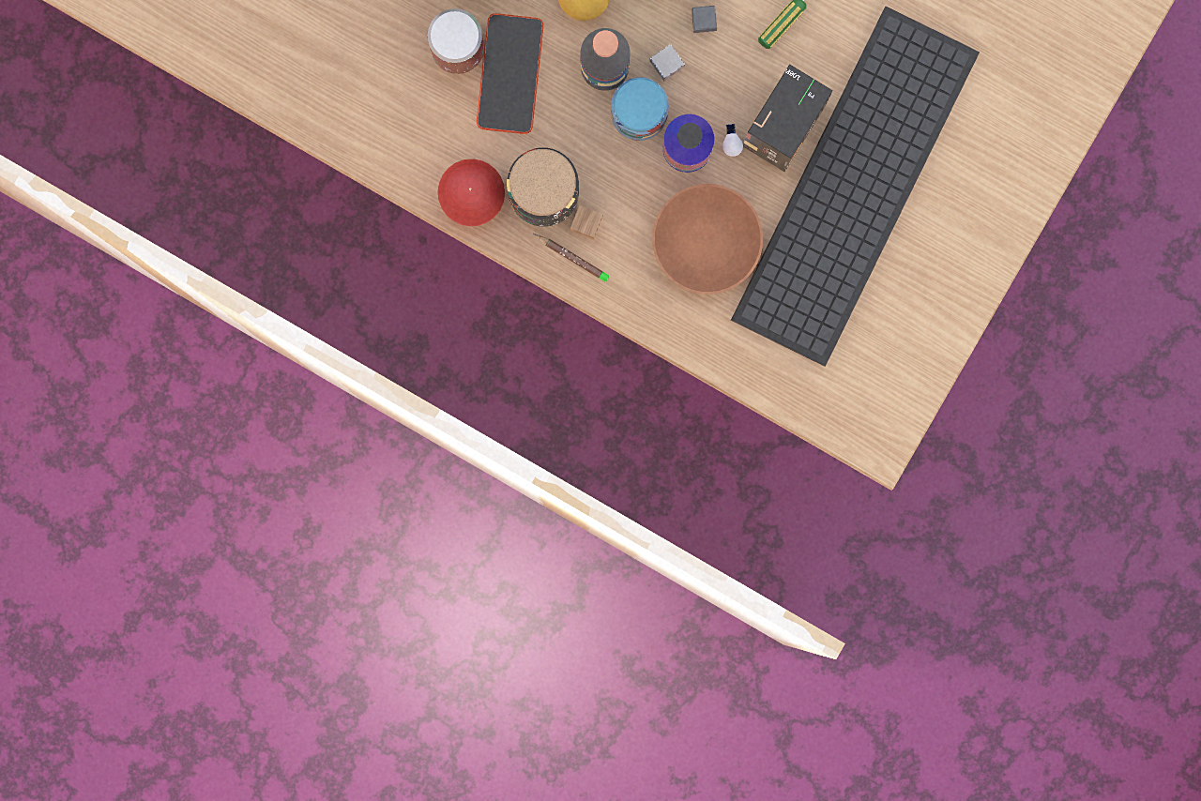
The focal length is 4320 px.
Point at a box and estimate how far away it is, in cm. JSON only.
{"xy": [787, 117], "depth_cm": 517.8}
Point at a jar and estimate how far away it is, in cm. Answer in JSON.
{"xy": [542, 187], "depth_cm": 521.0}
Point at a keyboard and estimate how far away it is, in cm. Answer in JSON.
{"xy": [855, 186], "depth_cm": 532.8}
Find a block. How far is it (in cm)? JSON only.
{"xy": [704, 19], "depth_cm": 532.2}
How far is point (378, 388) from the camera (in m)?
4.741
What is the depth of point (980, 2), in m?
5.353
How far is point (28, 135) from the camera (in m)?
6.057
